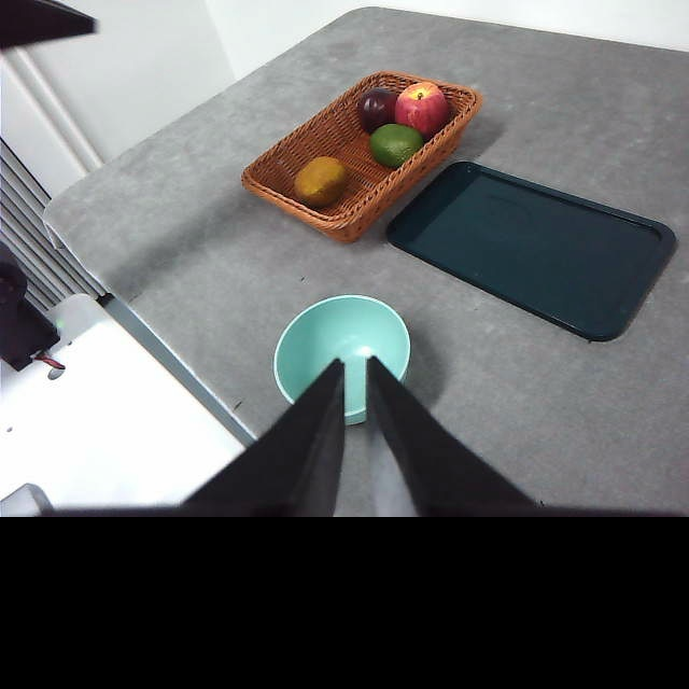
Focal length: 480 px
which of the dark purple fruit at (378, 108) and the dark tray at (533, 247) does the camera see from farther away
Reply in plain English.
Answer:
Out of the dark purple fruit at (378, 108) and the dark tray at (533, 247), the one further from the camera is the dark purple fruit.
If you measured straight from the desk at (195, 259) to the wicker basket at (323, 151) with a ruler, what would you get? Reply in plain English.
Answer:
Between the desk at (195, 259) and the wicker basket at (323, 151), the distance is 227 mm.
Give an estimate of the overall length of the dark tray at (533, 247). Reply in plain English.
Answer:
Measured along its longest side, the dark tray at (533, 247) is about 269 mm.
